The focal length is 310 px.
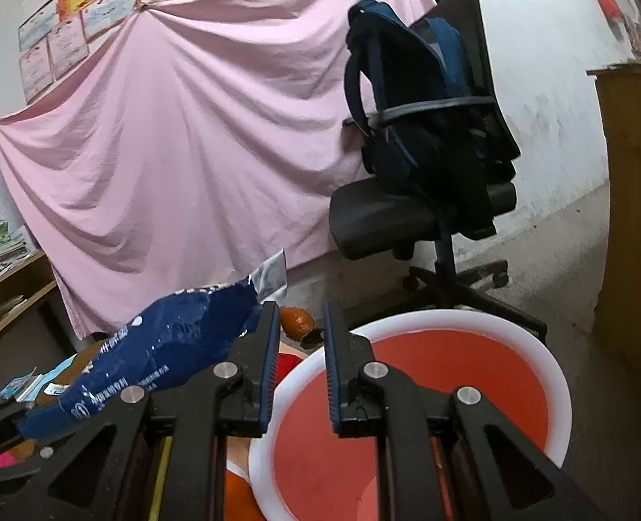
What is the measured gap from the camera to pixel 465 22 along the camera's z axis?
1.485ft

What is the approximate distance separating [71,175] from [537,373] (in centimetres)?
135.4

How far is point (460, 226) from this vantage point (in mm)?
530

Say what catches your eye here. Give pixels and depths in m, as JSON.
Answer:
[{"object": "small orange-brown scrap", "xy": [297, 322], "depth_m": 0.117}]

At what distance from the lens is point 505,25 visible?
0.888 metres

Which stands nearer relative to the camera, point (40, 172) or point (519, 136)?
point (40, 172)

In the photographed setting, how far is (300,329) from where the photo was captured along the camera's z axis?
11.6cm

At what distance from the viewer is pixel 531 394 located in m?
0.203

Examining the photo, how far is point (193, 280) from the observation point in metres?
1.079

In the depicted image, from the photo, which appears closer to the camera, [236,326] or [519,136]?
[236,326]

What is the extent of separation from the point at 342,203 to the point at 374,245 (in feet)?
0.892

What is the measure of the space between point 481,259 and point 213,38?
4.451 ft

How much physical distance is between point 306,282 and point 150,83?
0.952 meters

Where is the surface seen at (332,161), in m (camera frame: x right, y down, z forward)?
(0.044, -0.331, 0.984)

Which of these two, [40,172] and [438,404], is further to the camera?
[40,172]

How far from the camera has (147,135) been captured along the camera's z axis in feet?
2.870

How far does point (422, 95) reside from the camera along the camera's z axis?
49.5cm

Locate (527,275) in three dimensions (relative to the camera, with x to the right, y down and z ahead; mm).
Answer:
(799, 76, 981)
